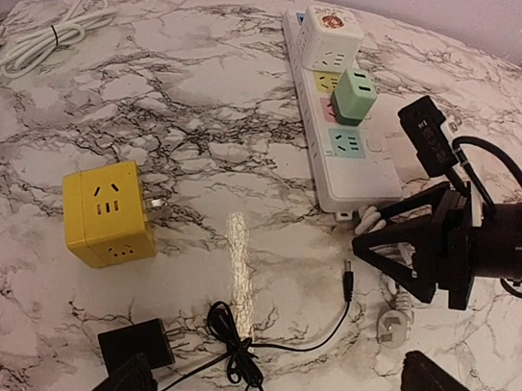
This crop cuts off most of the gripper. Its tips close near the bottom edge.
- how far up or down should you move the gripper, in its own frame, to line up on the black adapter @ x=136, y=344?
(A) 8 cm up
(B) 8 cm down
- B
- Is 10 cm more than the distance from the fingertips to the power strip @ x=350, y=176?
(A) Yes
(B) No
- B
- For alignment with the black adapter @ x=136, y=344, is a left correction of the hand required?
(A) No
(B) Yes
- B
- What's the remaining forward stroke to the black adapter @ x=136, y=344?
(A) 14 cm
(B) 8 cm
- B
